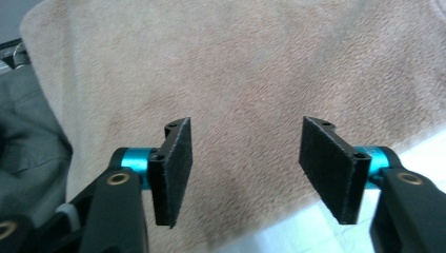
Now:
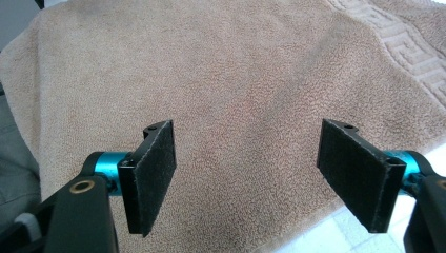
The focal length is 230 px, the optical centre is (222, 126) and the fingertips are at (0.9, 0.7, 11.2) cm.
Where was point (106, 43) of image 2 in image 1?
[136, 6]
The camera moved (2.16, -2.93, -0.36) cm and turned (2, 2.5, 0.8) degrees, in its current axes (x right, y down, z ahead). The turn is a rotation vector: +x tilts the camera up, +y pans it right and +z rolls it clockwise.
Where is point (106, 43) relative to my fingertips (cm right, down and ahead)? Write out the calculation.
In image 1: (136, 6)
Lens distortion: small
Corrected for the turn = (136, 6) rotated by (-2, -2.5, -0.8) degrees = (124, 15)
Parallax in y = 15 - 43 = -28 px
Pixels from centre = 15 - 126 = -111 px
Depth = (focal length × move down - pixels from centre × move ahead) / parallax = (230 × (-2.93) - (-111) × (-0.36)) / (-28) = (-673.9 - 39.96) / (-28) = -713.86 / (-28) = 25.5 cm
Right of the camera = (x - centre x) × depth / focal length = (106 - 222) × 25.5 / 230 = -12.9 cm
Down from the camera = (y - centre y) × depth / focal length = (43 - 126) × 25.5 / 230 = -9.2 cm
From the fingertips = (right, down, depth) - fingertips = (-12.9, -9.2, 25.5) - (0.9, 0.7, 11.2) = (-13.8, -9.9, 14.3) cm
Is that point where the fingertips would close? no
